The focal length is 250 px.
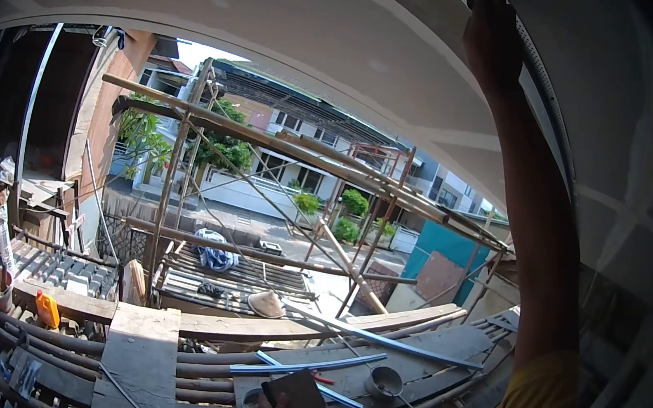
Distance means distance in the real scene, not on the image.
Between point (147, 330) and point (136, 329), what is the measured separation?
0.055 m

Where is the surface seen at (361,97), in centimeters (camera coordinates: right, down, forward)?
(18.6, -55.5, 123.0)

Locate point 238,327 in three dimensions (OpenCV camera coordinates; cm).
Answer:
(-44.9, 62.8, 113.4)

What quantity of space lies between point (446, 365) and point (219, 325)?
1472 millimetres

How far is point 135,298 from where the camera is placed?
264.6 centimetres

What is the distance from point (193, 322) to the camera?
3.359ft

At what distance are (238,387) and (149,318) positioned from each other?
21.39 inches

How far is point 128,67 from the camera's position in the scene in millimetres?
2454

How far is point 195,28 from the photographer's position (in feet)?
2.701

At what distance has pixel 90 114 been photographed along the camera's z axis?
1.960 metres

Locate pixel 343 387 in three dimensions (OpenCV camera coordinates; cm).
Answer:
(9.3, 84.2, 94.3)

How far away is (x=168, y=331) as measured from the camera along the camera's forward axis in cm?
87.9

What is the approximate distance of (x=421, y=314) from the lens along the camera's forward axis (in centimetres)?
189.1

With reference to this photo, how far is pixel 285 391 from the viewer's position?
394mm

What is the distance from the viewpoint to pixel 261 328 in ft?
3.872
